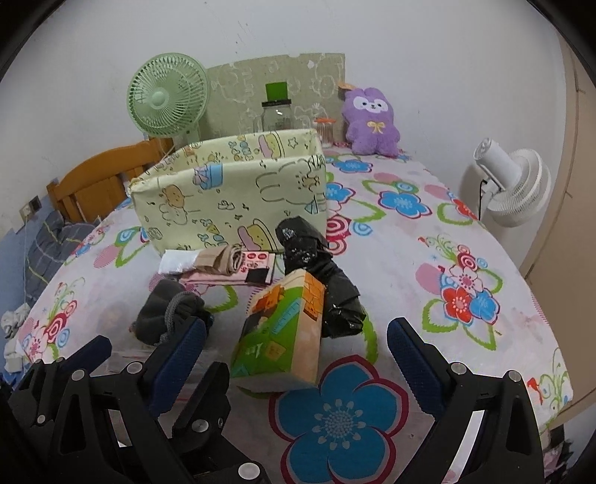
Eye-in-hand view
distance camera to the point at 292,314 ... 12.2 centimeters
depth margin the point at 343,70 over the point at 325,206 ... 28.1 centimeters
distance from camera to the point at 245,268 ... 20.5 centimeters
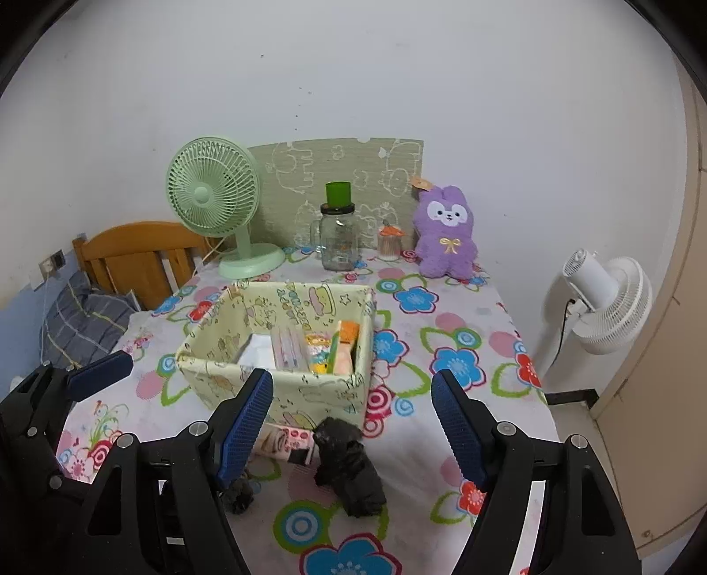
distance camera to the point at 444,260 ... 53.0 centimeters
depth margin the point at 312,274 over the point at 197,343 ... 31.4 centimeters
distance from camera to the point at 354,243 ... 57.0 centimeters
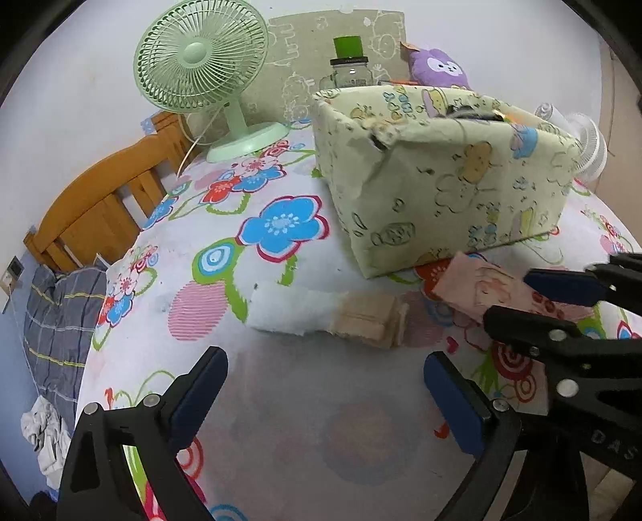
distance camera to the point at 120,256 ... 63.9 centimeters
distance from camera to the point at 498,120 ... 12.2 centimeters
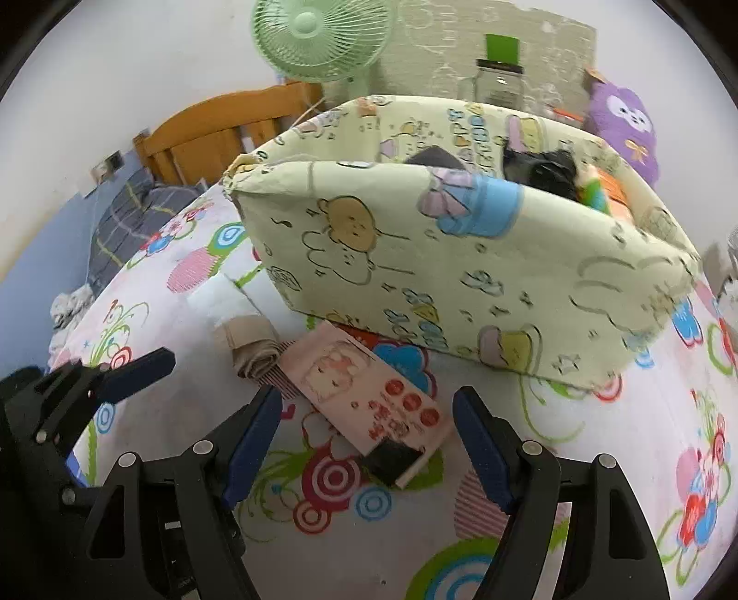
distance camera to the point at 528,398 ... 12.4 centimeters
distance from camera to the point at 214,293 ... 19.8 centimeters
